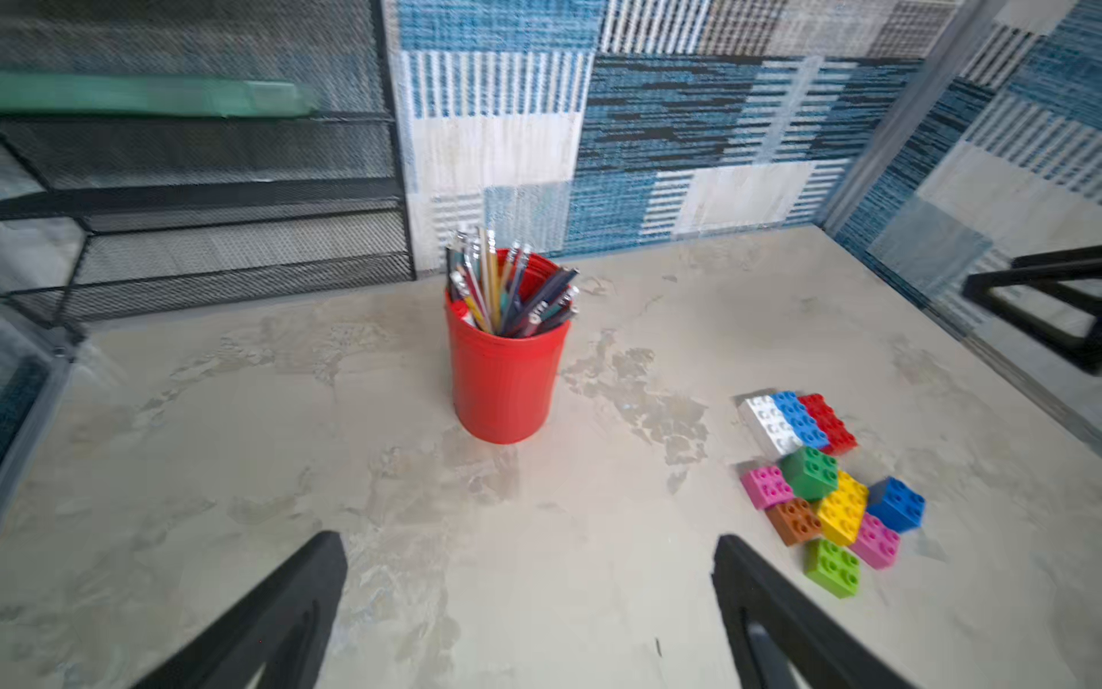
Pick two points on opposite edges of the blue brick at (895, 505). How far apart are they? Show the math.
True span ≈ 3.9 cm
Opposite edges: (883, 523), (907, 488)
Span in pixels = √((907 − 883)² + (523 − 488)²) = 42 px
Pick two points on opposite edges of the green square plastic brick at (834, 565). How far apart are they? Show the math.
True span ≈ 3.8 cm
Opposite edges: (821, 586), (845, 550)
Span in pixels = √((845 − 821)² + (586 − 550)²) = 43 px
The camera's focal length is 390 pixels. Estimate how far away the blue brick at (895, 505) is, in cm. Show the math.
Depth = focal length × true span ÷ span in pixels = 390 × 3.9 ÷ 42 = 36.2 cm
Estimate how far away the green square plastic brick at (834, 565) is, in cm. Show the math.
Depth = focal length × true span ÷ span in pixels = 390 × 3.8 ÷ 43 = 34.5 cm
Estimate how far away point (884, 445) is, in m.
0.437
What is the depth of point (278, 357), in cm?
43.9
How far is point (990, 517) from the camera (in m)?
0.401
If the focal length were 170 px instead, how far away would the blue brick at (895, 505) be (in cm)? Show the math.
Depth = focal length × true span ÷ span in pixels = 170 × 3.9 ÷ 42 = 15.8 cm
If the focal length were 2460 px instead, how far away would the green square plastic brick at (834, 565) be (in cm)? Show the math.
Depth = focal length × true span ÷ span in pixels = 2460 × 3.8 ÷ 43 = 217.4 cm
